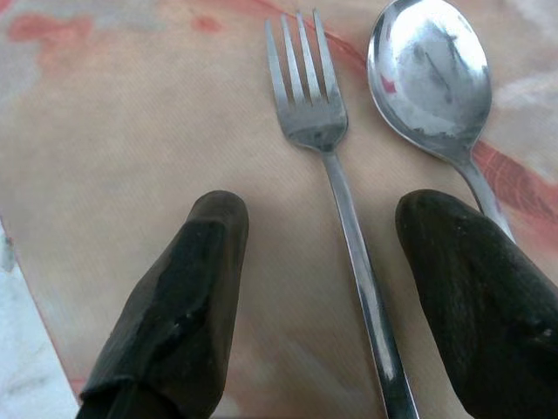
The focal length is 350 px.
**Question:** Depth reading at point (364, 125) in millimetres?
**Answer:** roughly 121 mm

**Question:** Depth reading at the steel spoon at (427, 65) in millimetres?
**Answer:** roughly 115 mm

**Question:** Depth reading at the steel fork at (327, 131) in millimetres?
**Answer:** roughly 118 mm

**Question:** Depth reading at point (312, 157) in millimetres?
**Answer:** roughly 117 mm

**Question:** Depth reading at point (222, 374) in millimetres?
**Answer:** roughly 67 mm

